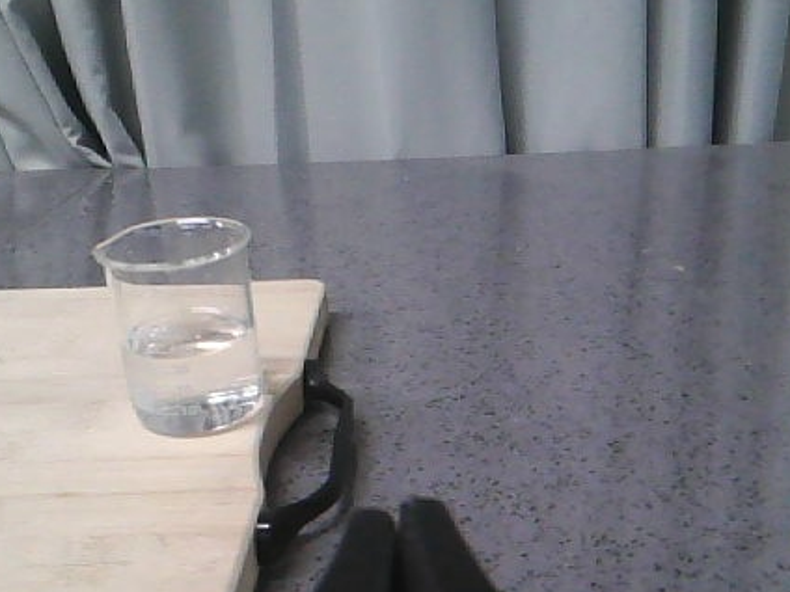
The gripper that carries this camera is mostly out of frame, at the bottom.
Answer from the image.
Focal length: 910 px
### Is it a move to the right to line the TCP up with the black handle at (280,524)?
no

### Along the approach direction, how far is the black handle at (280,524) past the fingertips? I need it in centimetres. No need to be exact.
12 cm

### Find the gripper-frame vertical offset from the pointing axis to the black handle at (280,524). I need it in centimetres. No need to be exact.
7 cm down

